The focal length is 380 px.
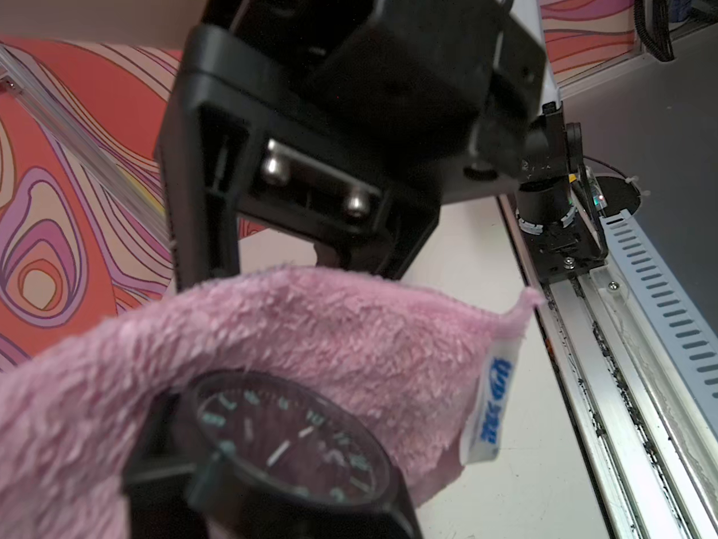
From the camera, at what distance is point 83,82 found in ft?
2.366

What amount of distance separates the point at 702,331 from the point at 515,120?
1.190 ft

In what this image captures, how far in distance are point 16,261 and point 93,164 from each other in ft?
0.798

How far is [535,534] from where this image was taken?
0.952 ft

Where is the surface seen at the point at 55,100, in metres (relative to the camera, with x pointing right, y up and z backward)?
(-0.569, 0.298, -0.746)

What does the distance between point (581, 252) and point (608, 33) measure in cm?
42.4

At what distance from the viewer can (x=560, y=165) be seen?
39.0 cm

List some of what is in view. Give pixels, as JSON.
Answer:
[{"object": "round black watch", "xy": [290, 447]}]

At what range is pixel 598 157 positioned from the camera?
1.671 ft

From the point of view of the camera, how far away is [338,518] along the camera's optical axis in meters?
0.066

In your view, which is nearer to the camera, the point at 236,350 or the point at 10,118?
the point at 236,350

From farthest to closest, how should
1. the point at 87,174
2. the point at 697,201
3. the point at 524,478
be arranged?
the point at 87,174 > the point at 697,201 > the point at 524,478

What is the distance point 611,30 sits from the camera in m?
0.608

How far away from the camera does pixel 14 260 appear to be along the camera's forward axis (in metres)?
0.653

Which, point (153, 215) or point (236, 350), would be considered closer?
point (236, 350)

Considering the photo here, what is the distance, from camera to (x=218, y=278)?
3.31 inches

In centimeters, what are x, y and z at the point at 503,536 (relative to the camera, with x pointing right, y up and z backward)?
(11.5, -19.8, -29.9)
